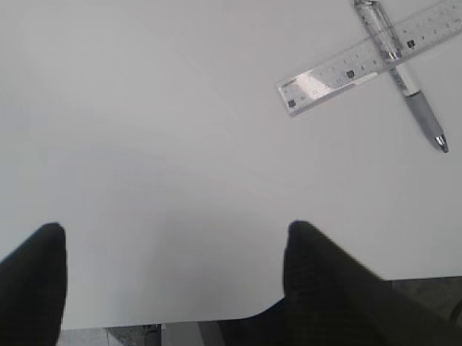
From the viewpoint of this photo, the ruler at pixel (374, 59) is 14in away.
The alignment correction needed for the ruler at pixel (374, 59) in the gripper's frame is 6in to the right and 0in up.
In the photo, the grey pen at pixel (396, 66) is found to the right of the gripper.
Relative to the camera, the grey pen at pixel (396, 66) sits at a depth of 14in.
